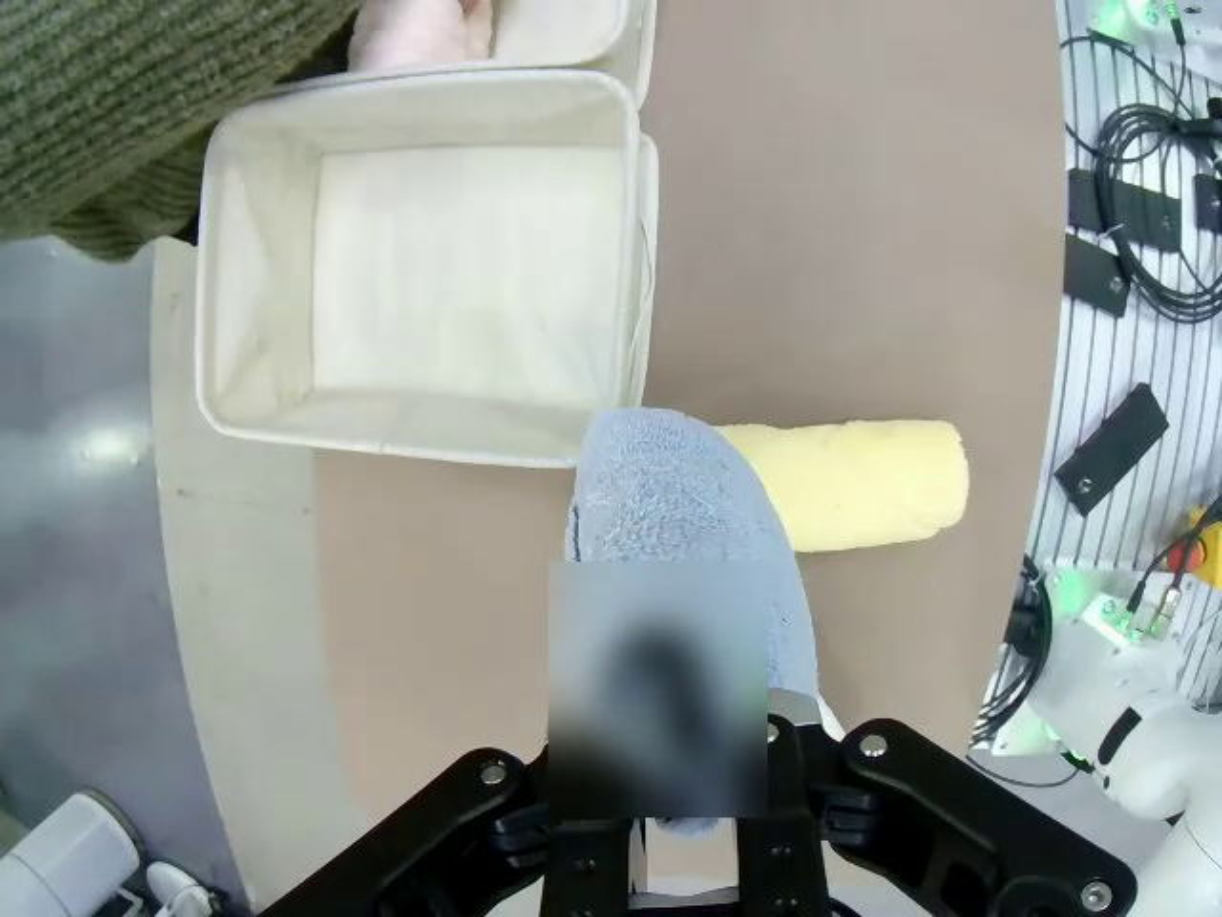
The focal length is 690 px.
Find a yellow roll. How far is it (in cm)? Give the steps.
Position in the image: (850, 486)
Edge pixels: (843, 424), (846, 546)
Size in the image = sqrt((846 - 843)^2 + (546 - 424)^2) = 122 px
Physical size: about 8.1 cm
Depth = focal length * physical size / size in the image = 690 * 8.1 / 122 = 45.8 cm
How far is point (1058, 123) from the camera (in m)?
0.412
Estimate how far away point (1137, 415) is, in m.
0.567
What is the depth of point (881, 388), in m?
0.480
